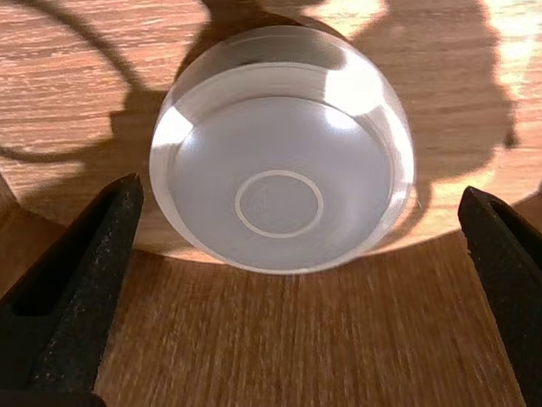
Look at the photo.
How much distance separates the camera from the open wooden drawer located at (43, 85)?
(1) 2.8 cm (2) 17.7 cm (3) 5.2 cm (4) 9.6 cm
2
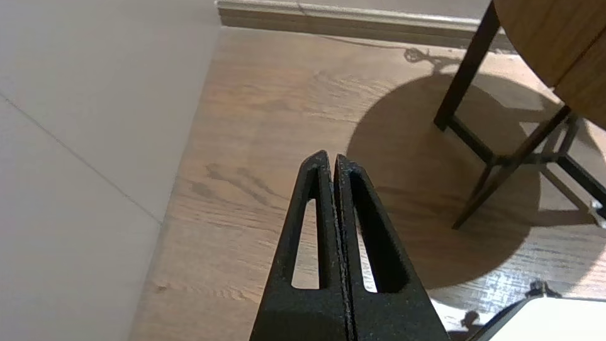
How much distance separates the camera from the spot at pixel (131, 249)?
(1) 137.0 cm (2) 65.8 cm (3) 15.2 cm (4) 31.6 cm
2
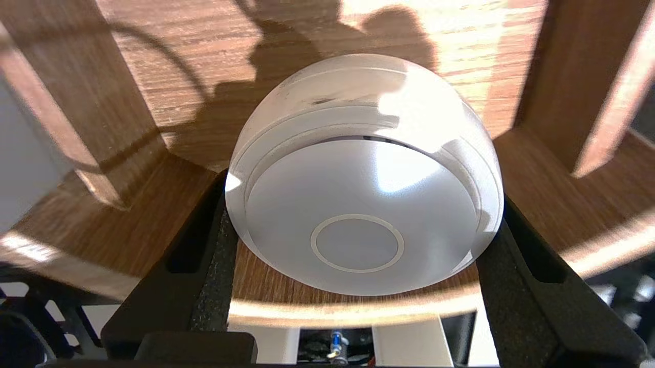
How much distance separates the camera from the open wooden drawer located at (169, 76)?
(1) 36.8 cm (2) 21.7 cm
2
